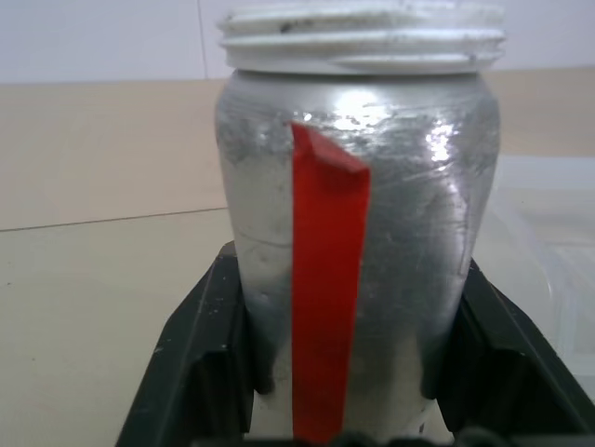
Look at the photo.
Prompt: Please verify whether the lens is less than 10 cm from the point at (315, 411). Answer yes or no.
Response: yes

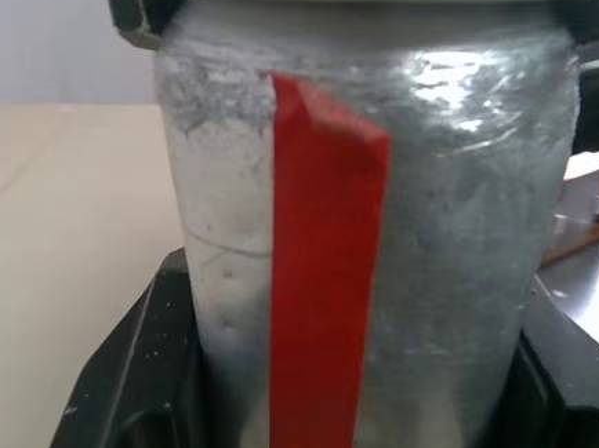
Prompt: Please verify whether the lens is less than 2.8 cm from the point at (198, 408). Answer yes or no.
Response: no

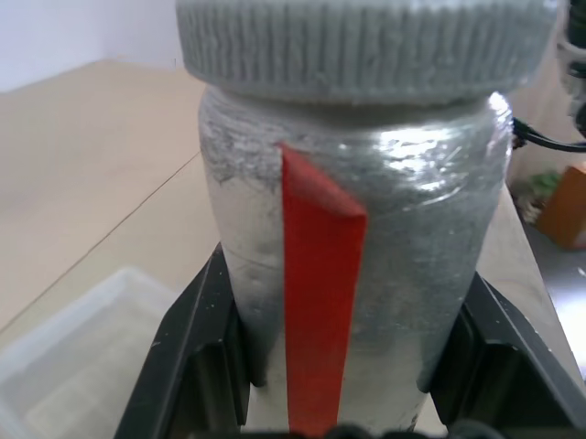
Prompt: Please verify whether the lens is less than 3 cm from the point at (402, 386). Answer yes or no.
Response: no

